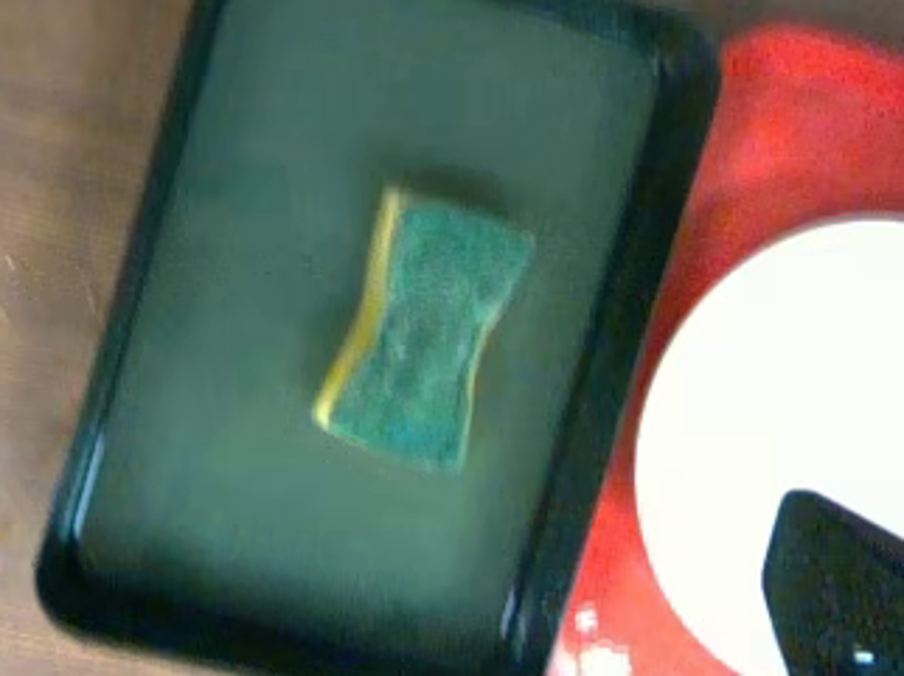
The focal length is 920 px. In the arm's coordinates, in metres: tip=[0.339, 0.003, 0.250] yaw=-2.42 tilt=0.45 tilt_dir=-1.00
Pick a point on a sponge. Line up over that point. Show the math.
Sponge: at (450, 253)
Spot straight below the gripper: (272, 301)
Gap right in the image: about 0.064 m
Gap up in the image: about 0.020 m
Image right, in the arm's axes = (cos(yaw), sin(yaw)) = (cos(-2.42), sin(-2.42)) = (-0.751, -0.661)
Image up, in the arm's axes = (-sin(yaw), cos(yaw)) = (0.661, -0.751)
Move = gap right * image right + gap up * image up = 0.064 * (-0.751, -0.661) + 0.020 * (0.661, -0.751) = (-0.035, -0.057) m
Goal = tip + move = (0.339, 0.003) + (-0.035, -0.057) = (0.304, -0.054) m
Distance to move = sqrt((-0.035)^2 + (-0.057)^2) = 0.067 m
Lined up before the move (within 0.02 m)? 0.067 >= 0.02, so no
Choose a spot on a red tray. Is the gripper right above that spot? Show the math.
Red tray: at (857, 133)
Spot straight below the gripper: (272, 301)
Gap right in the image: about 0.237 m
Gap up in the image: about 0.068 m
Image right, in the arm's axes = (cos(yaw), sin(yaw)) = (cos(-2.42), sin(-2.42)) = (-0.751, -0.661)
Image up, in the arm's axes = (-sin(yaw), cos(yaw)) = (0.661, -0.751)
Move = gap right * image right + gap up * image up = 0.237 * (-0.751, -0.661) + 0.068 * (0.661, -0.751) = (-0.133, -0.208) m
Goal = tip + move = (0.339, 0.003) + (-0.133, -0.208) = (0.206, -0.205) m
Distance to move = sqrt((-0.133)^2 + (-0.208)^2) = 0.247 m
Lined up (within 0.02 m)? 0.247 >= 0.02, so no
